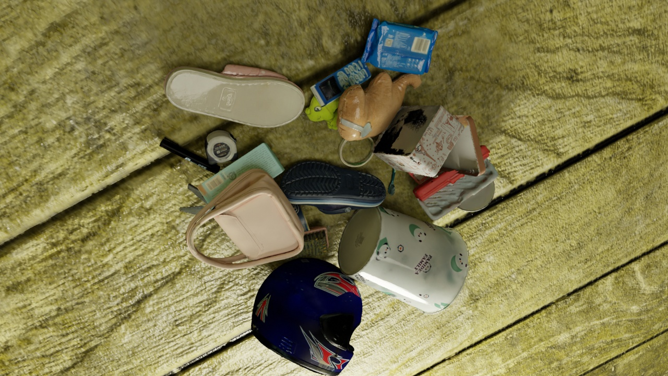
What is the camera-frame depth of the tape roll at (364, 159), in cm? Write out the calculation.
Opposite edges: (338, 153), (373, 153)
Real size parallel to the image plane ≈ 8.2 cm
Size in the image = 373 - 338 = 35 px
Focal length ≈ 480 px
Depth = focal length · real size / size in the image = 480 · 8.2 / 35 = 112.5 cm
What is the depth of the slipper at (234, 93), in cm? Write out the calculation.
Opposite edges: (164, 90), (304, 107)
Real size parallel to the image plane ≈ 27.6 cm
Size in the image = √((304 - 164)² + (107 - 90)²) = 141 px
Depth = focal length · real size / size in the image = 480 · 27.6 / 141 = 94.0 cm
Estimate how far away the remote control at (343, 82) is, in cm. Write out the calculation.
Opposite edges: (316, 98), (367, 66)
Real size parallel to the image plane ≈ 12.4 cm
Size in the image = √((367 - 316)² + (98 - 66)²) = 60 px
Depth = focal length · real size / size in the image = 480 · 12.4 / 60 = 99.2 cm
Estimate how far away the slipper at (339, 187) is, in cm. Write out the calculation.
Opposite edges: (282, 175), (382, 202)
Real size parallel to the image plane ≈ 24.0 cm
Size in the image = √((382 - 282)² + (202 - 175)²) = 104 px
Depth = focal length · real size / size in the image = 480 · 24.0 / 104 = 110.8 cm
